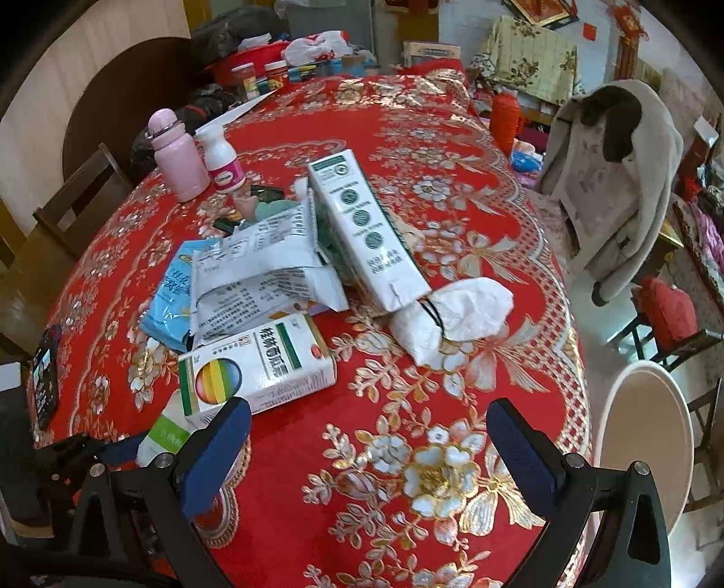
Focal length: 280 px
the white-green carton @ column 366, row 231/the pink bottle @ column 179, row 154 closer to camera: white-green carton
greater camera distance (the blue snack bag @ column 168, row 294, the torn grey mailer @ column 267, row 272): blue snack bag
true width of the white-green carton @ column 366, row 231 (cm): 4
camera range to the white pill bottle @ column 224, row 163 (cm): 31
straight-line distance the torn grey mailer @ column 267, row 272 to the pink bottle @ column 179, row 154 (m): 0.33
